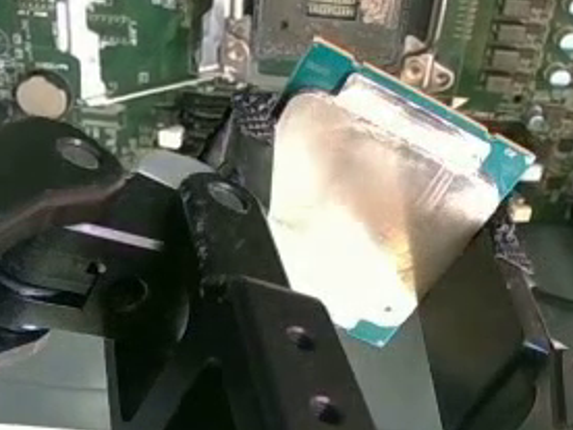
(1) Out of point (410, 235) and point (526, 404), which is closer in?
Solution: point (526, 404)
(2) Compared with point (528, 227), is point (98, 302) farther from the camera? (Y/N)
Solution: N
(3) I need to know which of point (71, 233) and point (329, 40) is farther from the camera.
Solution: point (329, 40)
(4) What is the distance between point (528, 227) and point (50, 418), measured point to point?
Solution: about 22.3 centimeters
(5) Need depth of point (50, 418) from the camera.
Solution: about 24.1 centimeters
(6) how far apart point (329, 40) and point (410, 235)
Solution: about 19.0 centimeters
